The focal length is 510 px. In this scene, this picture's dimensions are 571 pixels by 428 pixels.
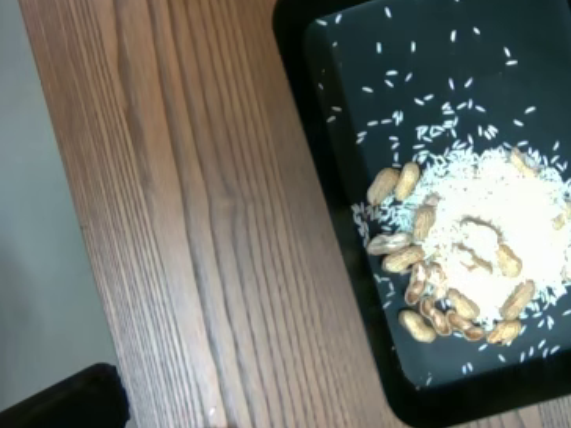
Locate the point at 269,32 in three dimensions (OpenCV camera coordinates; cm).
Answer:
(-0.9, -11.8, 33.5)

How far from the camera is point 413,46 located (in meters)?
0.314

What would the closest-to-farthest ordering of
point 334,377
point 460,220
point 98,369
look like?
point 98,369, point 460,220, point 334,377

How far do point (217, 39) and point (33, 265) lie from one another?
1096 millimetres

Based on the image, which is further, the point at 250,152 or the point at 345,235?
the point at 250,152

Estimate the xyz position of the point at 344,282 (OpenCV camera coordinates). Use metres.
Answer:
(0.039, 0.045, 0.331)

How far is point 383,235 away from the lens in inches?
12.50

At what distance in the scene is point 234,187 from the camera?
1.131ft

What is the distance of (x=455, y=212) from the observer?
30.4 centimetres

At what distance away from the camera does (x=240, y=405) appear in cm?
34.9

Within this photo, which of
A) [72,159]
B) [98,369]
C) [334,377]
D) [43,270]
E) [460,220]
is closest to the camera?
[98,369]

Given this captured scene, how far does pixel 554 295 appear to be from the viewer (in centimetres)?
29.7

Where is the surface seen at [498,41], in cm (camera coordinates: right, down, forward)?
(13.3, -10.8, 30.1)

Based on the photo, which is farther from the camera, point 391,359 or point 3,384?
point 3,384

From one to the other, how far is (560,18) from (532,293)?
0.173m

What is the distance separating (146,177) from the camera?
35.9cm

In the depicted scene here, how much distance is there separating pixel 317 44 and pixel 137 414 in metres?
0.275

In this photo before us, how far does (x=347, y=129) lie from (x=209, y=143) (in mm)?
92

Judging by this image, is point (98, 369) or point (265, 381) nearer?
point (98, 369)

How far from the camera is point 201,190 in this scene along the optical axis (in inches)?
13.78

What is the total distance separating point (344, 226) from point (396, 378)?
0.104 m

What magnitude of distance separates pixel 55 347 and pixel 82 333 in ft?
0.248

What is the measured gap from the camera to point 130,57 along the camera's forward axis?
0.358 m
